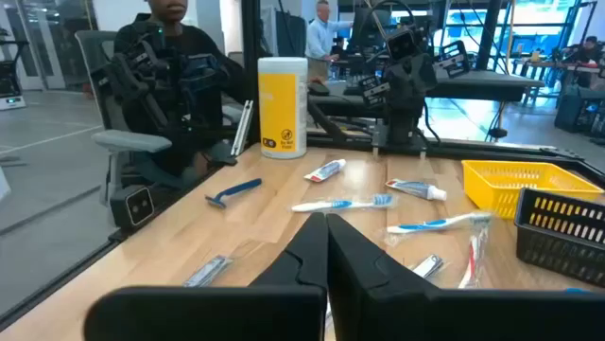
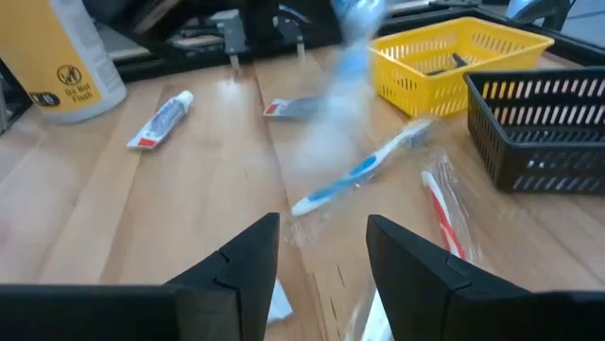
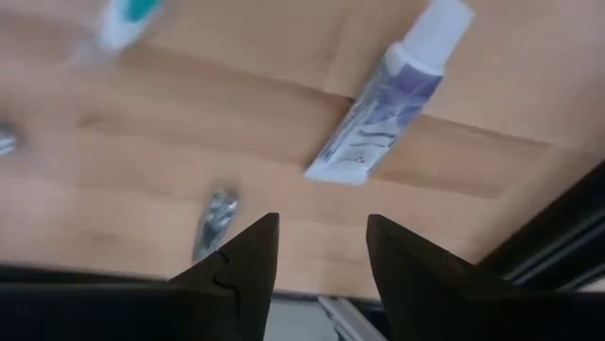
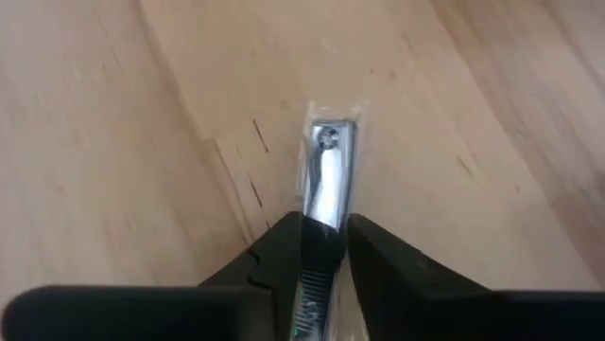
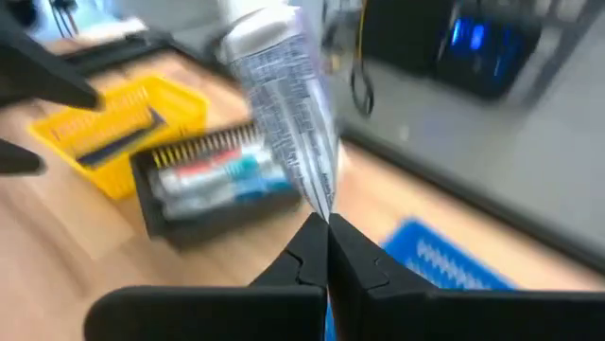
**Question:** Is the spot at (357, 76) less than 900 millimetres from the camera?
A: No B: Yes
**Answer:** A

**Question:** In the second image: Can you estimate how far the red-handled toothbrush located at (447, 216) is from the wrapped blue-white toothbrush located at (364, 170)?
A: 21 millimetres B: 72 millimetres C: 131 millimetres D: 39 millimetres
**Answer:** B

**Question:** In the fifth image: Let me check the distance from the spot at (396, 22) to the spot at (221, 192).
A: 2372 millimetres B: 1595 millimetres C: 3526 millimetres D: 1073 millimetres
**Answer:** A

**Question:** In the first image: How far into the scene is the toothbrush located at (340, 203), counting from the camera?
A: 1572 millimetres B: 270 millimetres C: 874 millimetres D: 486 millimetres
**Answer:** D

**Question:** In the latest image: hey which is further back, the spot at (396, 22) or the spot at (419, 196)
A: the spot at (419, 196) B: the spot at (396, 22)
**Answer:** B

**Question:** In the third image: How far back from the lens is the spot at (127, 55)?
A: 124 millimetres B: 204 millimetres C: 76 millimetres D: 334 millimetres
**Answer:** A

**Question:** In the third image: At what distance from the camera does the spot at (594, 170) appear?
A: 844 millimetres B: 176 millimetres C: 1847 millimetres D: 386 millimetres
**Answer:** B

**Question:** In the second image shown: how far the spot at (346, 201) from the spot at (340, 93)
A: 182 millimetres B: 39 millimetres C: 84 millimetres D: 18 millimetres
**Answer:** A

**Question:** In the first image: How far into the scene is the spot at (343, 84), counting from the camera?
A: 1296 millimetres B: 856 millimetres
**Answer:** A

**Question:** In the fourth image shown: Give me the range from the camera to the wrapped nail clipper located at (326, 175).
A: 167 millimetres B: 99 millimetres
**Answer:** B

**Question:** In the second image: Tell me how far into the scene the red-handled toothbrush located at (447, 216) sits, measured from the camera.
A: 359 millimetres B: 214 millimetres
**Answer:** B

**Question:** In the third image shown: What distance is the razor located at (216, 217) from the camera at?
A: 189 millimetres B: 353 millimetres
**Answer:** A

